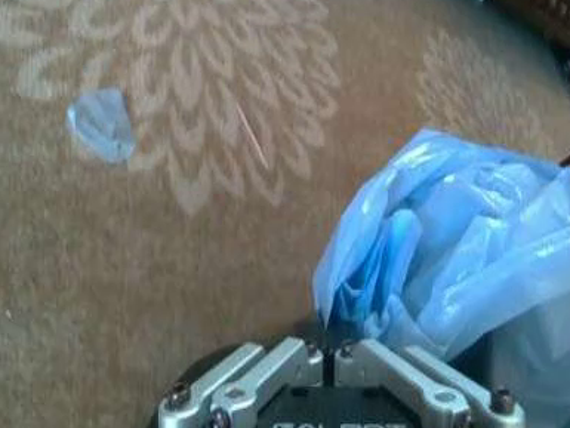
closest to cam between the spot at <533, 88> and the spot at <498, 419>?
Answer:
the spot at <498, 419>
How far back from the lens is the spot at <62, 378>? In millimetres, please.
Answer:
344 millimetres
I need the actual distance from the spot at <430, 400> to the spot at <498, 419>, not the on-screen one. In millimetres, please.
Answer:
16 millimetres
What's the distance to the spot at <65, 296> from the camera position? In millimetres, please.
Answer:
363 millimetres
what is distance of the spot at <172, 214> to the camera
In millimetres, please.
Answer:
433 millimetres
